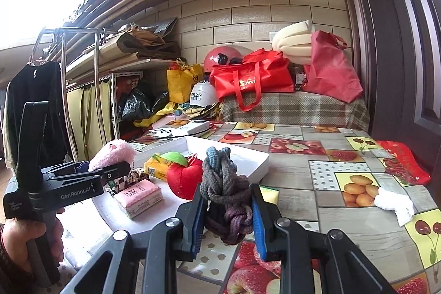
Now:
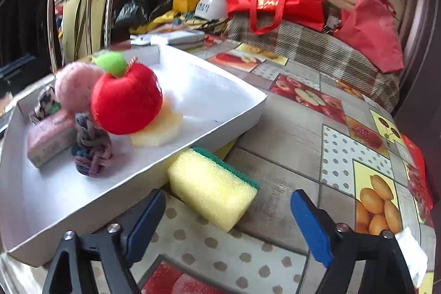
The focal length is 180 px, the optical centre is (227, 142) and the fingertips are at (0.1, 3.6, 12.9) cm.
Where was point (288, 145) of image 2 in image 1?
[289, 177]
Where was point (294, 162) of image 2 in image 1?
[295, 184]
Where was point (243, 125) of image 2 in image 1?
[260, 173]
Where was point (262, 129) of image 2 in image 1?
[271, 174]
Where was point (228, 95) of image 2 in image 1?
[244, 160]
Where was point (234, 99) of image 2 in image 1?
[249, 161]
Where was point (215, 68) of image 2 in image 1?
[229, 145]
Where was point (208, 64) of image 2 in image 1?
[223, 144]
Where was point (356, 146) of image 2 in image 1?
[335, 164]
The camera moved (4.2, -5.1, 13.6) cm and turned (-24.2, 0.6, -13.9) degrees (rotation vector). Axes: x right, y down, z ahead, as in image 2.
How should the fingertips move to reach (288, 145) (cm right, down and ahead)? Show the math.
In image 1: (289, 177)
Lens distortion: too large to triangulate
Depth ≈ 20.9 cm
Right of the camera ≈ 7.4 cm
Down from the camera ≈ 0.4 cm
Offset = (right, down, depth) − fingertips = (7.4, 0.4, 20.9) − (0.1, 3.6, 12.9) = (7.3, -3.2, 8.0) cm
Is that point where the fingertips would close? no
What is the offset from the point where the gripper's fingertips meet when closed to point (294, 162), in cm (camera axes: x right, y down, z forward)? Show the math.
In image 1: (295, 184)
Lens distortion: too large to triangulate
Depth ≈ 19.0 cm
Right of the camera ≈ 7.5 cm
Down from the camera ≈ 2.3 cm
Offset = (right, down, depth) − fingertips = (7.5, 2.3, 19.0) − (0.1, 3.6, 12.9) = (7.4, -1.3, 6.1) cm
Is that point where the fingertips would close? no
